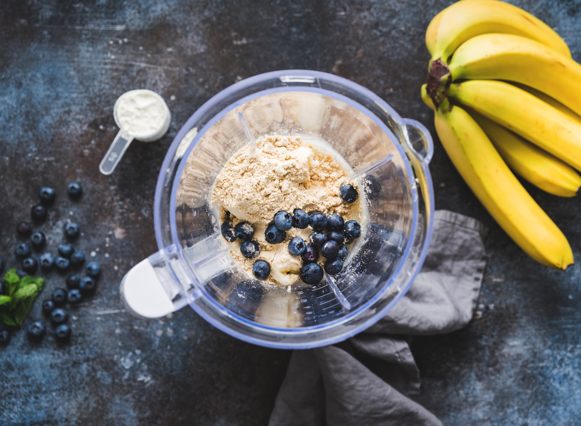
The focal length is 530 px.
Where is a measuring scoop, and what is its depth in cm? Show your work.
Position in the image: (131, 121)
Edge pixels: (100, 171), (157, 93)
Size in the image = sqrt((157 - 100)**2 + (171 - 93)**2) = 97 px
True size ~ 8.0 cm
Distance = focal length * true size / size in the image = 530 * 8.0 / 97 = 43.7 cm
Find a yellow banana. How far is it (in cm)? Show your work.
Position in the image: (500, 188)
Edge pixels: (437, 109), (564, 269)
Size in the image = sqrt((564 - 437)**2 + (269 - 109)**2) = 204 px
True size ~ 16.0 cm
Distance = focal length * true size / size in the image = 530 * 16.0 / 204 = 41.6 cm
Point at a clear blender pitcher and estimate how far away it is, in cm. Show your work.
Position in the image: (299, 303)
Edge pixels: (128, 307), (427, 133)
Size in the image = sqrt((427 - 128)**2 + (307 - 133)**2) = 346 px
True size ~ 24.8 cm
Distance = focal length * true size / size in the image = 530 * 24.8 / 346 = 38.0 cm
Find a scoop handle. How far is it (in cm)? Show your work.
Position in the image: (115, 152)
Edge pixels: (102, 173), (127, 133)
Size in the image = sqrt((127 - 102)**2 + (173 - 133)**2) = 47 px
True size ~ 4.0 cm
Distance = focal length * true size / size in the image = 530 * 4.0 / 47 = 45.1 cm
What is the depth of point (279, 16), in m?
0.459
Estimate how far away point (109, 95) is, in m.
0.461
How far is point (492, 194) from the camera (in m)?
0.421
